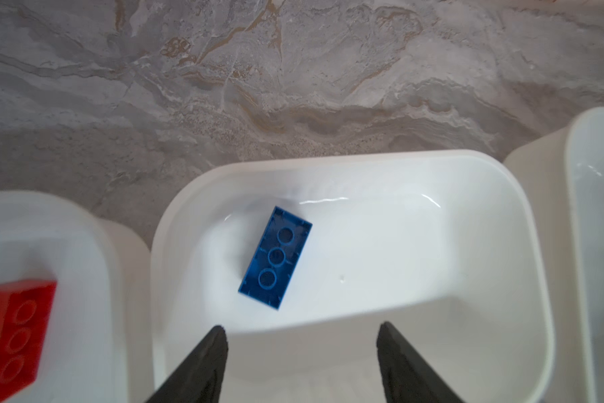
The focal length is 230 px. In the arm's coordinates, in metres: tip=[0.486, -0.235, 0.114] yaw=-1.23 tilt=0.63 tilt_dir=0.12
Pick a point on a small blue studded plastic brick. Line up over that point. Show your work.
Small blue studded plastic brick: pixel (266, 279)
Going straight down, the gripper lands at: (283, 299)
Gap right in the picture ≈ -0.012 m
Gap up in the picture ≈ 0.014 m
Picture right, in the arm's axes = (cos(yaw), sin(yaw)) = (cos(-1.23), sin(-1.23)) = (0.334, -0.942)
Picture up, in the arm's axes = (-sin(yaw), cos(yaw)) = (0.942, 0.334)
Move = gap right · picture right + gap up · picture up = -0.012 · (0.334, -0.942) + 0.014 · (0.942, 0.334) = (0.009, 0.016) m
New position = tip + move = (0.486, -0.235) + (0.009, 0.016) = (0.495, -0.219) m
Length of the move = √(0.009² + 0.016²) = 0.018 m
Lined up before moving (within 0.02 m)? 0.018 < 0.02, so yes
